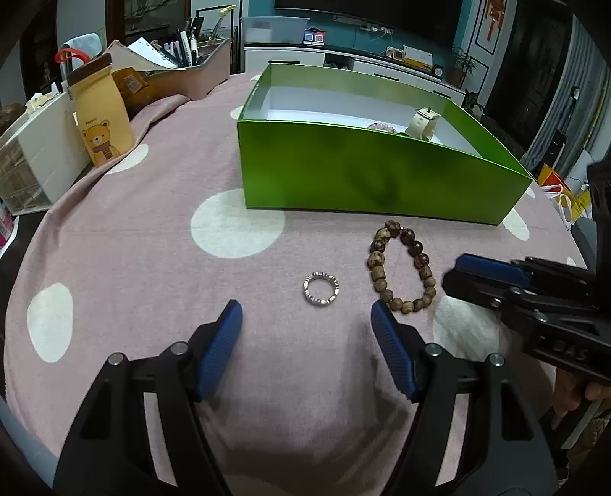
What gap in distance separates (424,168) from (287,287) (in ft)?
0.41

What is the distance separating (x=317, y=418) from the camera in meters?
0.10

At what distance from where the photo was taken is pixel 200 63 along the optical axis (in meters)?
0.30

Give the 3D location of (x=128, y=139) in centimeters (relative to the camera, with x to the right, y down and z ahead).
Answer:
(-22.6, -13.0, 21.4)

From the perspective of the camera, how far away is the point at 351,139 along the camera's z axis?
0.13m

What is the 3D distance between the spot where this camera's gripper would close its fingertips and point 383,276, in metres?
0.06

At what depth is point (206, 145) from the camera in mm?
230

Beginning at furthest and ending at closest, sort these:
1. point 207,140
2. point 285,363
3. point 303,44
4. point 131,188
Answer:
1. point 303,44
2. point 207,140
3. point 131,188
4. point 285,363

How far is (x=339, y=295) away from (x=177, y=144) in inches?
9.62

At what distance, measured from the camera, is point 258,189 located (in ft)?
0.53

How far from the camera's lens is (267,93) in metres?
0.25

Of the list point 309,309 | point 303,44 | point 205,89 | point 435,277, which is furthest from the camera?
point 303,44

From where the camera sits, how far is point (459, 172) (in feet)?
0.48

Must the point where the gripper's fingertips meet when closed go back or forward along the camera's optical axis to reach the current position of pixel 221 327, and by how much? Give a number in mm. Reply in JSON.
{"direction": "back", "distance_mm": 38}

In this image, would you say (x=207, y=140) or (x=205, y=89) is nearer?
(x=207, y=140)

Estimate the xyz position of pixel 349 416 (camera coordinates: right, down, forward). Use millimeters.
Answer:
(24, 93, 98)

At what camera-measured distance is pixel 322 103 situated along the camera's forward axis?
289 millimetres

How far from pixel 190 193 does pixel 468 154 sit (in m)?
0.23

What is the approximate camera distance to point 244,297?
135 millimetres

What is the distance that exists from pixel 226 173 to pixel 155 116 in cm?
19.1

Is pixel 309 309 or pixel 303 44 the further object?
pixel 303 44

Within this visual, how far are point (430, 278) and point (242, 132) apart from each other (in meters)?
0.16

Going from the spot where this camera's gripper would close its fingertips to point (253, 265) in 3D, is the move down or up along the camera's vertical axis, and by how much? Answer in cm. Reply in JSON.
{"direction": "up", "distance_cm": 2.0}

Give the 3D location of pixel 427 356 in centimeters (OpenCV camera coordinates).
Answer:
(4.4, 4.1, 7.0)

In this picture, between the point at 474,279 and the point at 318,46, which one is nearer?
the point at 474,279

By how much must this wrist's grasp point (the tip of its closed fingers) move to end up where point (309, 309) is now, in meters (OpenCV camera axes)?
(0.003, 0.005, 0.005)

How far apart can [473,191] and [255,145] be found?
0.595 ft
